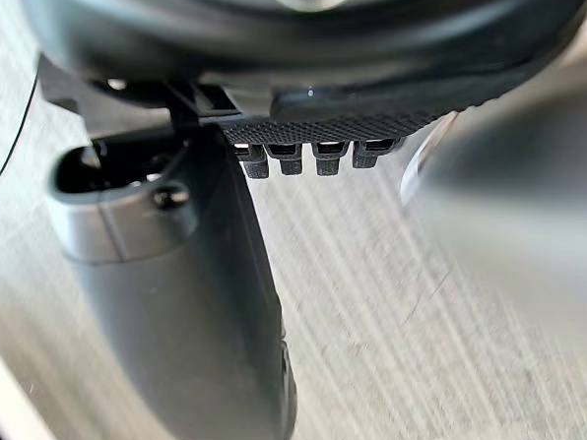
[INFO] depth at pixel column 397, row 332: 63.2 cm
[INFO] spatial distance pixel column 446, row 342 to pixel column 322, row 204: 39.0 cm
[INFO] line length pixel column 397, row 332 to pixel column 221, row 151: 67.0 cm
[INFO] estimated 3D distance, pixel column 146, row 246 to pixel column 212, row 159: 2.1 cm
[INFO] pixel column 446, row 342 range from camera: 60.5 cm
[INFO] lens-to-pixel column 221, row 151 distance: 6.4 cm
[INFO] measured depth of pixel column 146, row 246: 4.7 cm
